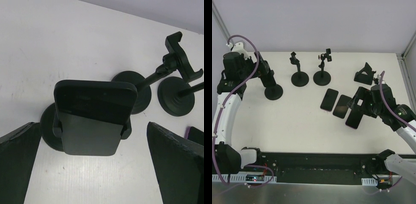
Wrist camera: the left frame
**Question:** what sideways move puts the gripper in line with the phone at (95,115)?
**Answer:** Close to 0.2 cm right.

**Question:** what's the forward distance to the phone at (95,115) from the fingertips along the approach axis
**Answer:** It's 2.3 cm.

